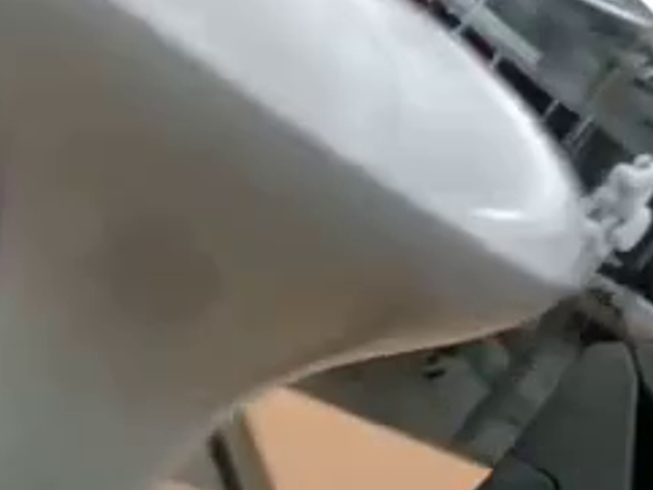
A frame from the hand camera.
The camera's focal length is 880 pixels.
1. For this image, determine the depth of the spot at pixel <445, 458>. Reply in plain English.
120.0 centimetres, roughly.
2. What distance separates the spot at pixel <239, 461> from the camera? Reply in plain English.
I'd estimate 93.5 centimetres.
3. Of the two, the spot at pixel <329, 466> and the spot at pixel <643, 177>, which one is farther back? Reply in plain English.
The farther one is the spot at pixel <643, 177>.
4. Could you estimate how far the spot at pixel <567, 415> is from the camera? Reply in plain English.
About 8.0 centimetres.
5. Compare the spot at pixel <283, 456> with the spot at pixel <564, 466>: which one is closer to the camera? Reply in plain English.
The spot at pixel <564, 466> is nearer the lens.
